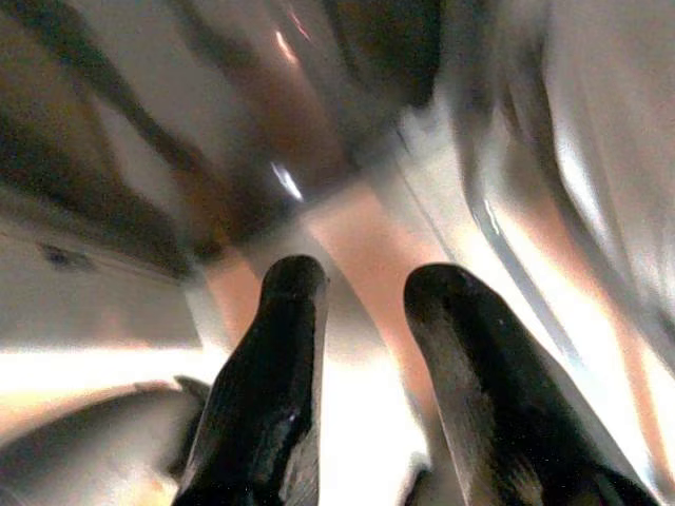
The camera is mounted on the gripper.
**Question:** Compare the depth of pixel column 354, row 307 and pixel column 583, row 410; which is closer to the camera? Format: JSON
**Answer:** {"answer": "pixel column 583, row 410"}

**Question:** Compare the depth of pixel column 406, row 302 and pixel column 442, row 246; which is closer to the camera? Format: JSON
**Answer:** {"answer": "pixel column 406, row 302"}

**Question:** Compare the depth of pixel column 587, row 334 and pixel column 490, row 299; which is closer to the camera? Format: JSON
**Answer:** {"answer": "pixel column 490, row 299"}

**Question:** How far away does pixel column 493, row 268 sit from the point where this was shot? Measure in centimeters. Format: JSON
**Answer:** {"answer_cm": 63.7}

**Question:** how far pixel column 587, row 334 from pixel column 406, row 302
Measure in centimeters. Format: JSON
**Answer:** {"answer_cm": 59.3}

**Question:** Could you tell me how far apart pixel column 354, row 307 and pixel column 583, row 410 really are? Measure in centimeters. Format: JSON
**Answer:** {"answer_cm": 65.5}

